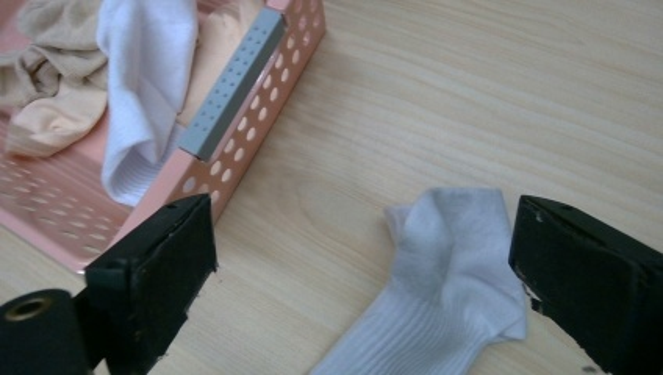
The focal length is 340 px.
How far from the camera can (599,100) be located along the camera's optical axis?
0.703 feet

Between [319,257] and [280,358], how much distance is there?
63mm

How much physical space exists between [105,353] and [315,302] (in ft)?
0.50

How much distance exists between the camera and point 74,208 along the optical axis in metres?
0.20

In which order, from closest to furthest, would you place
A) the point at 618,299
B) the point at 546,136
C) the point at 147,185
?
the point at 618,299
the point at 147,185
the point at 546,136

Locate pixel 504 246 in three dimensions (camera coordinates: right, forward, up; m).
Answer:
(0.101, 0.197, -0.034)

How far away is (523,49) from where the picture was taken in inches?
9.03

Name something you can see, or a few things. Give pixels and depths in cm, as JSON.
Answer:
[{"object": "white sock", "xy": [438, 305], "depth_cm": 19.3}]

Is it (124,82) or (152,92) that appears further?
(152,92)

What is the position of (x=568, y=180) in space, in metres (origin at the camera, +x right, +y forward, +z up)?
(0.144, 0.204, 0.004)

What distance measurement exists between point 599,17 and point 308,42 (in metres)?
0.20

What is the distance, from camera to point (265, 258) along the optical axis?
215 millimetres

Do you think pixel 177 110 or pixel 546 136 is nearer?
pixel 546 136

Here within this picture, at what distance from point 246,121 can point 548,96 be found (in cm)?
19.3

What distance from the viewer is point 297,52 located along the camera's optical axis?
8.72 inches

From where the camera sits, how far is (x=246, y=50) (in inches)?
6.14

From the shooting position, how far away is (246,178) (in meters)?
0.23

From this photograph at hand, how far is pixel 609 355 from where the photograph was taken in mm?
63
